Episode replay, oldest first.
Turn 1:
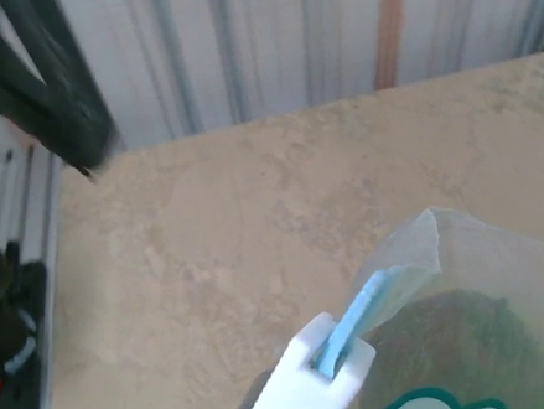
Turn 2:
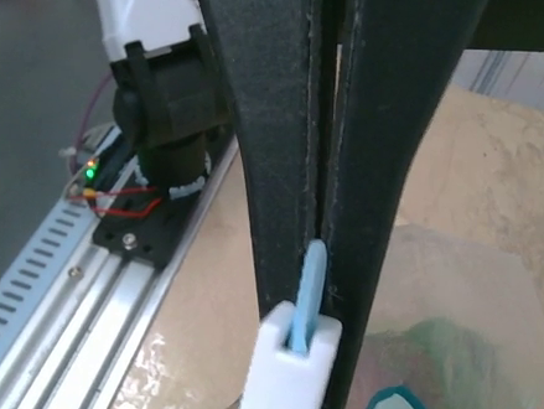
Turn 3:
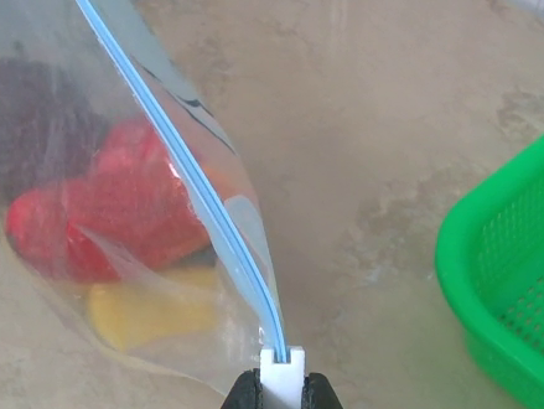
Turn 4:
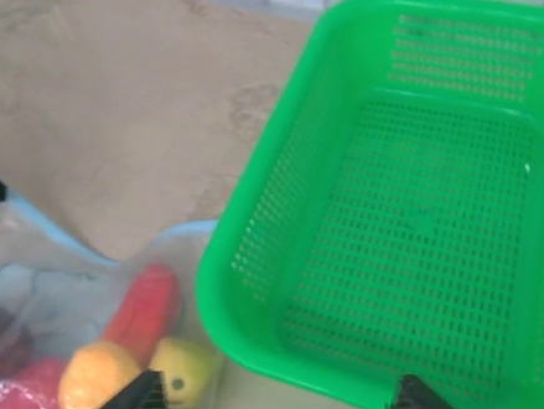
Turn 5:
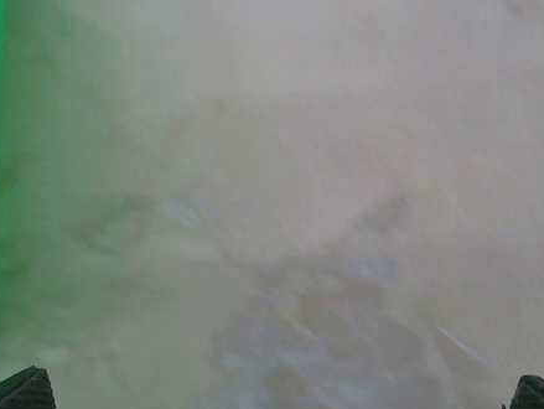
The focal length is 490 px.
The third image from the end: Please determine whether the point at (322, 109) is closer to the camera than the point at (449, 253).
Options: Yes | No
No
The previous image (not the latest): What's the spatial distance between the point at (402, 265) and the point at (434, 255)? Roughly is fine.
1 in
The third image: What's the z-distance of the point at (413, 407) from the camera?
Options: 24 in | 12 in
12 in
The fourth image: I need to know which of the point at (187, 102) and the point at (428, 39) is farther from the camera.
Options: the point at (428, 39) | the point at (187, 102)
the point at (187, 102)
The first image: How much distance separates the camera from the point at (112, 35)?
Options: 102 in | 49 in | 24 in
24 in
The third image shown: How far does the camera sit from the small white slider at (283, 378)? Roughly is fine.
3 in
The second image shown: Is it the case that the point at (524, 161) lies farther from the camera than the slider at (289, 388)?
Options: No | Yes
Yes
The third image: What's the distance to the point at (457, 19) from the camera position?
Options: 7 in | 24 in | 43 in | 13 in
24 in
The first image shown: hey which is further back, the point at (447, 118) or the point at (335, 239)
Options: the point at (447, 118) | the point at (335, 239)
the point at (447, 118)
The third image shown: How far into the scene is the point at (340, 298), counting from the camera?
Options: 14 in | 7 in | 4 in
14 in
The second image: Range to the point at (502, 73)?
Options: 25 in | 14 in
25 in
